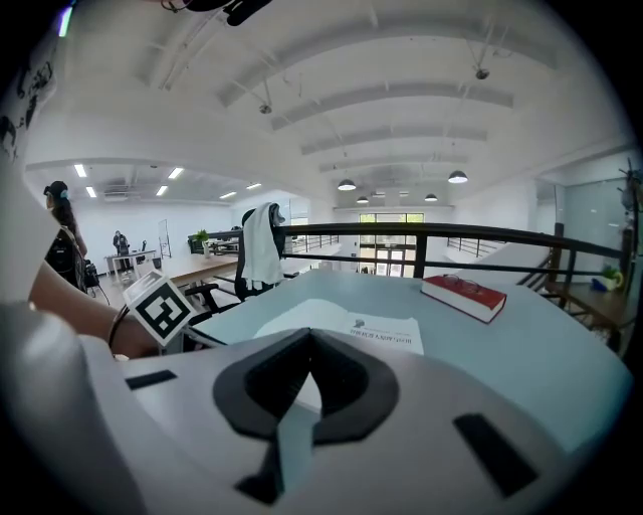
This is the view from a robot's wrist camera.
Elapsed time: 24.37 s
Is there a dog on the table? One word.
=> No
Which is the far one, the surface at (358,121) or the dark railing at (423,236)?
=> the surface at (358,121)
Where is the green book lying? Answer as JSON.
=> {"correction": "The book is red, not green", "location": "on the table"}
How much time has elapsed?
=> The elapsed time is 24.37 s.
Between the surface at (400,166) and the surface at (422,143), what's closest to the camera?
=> the surface at (422,143)
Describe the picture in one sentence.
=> A wide-angle view over a gripper shows a pale blue table with a book and paper on it, in a bright white open office with an arched ceiling and a few people in the background.
